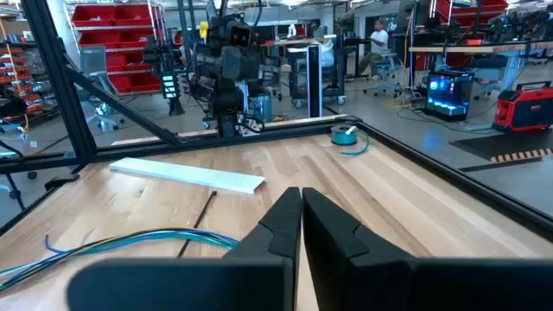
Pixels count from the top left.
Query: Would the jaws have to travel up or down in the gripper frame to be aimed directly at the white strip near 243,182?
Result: down
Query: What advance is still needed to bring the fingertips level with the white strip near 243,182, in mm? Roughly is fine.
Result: 374 mm
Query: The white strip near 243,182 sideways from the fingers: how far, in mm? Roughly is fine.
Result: left by 70 mm
